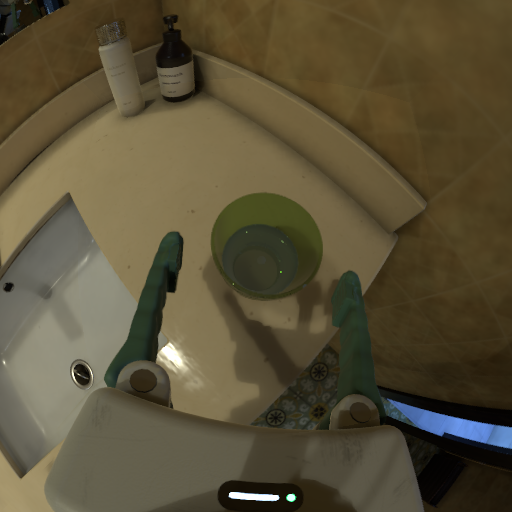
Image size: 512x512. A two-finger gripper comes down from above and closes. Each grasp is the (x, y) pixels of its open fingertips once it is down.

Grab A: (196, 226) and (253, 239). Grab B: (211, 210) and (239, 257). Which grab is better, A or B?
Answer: A

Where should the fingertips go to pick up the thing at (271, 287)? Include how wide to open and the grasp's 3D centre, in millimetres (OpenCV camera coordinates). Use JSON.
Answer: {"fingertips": [[209, 281], [315, 279]], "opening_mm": 90, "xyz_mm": [7, 20, 187]}

